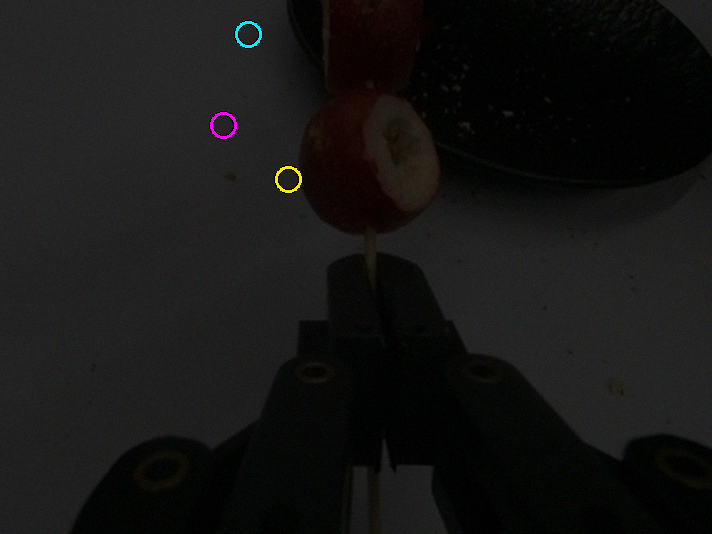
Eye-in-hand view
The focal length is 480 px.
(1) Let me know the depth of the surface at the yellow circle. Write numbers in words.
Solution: One hundred eighty-five millimetres
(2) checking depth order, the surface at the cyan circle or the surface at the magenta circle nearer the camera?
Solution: The surface at the magenta circle
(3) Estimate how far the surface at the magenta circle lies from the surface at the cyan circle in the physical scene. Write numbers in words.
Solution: Sixty-eight millimetres
